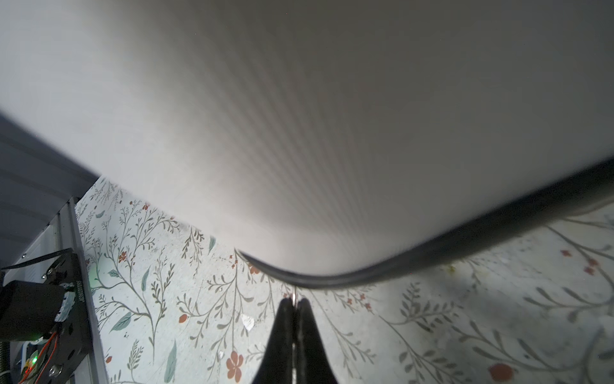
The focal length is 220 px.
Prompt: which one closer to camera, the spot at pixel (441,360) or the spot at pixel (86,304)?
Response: the spot at pixel (441,360)

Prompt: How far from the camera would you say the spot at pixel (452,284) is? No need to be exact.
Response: about 141 mm

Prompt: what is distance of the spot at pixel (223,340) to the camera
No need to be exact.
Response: about 190 mm

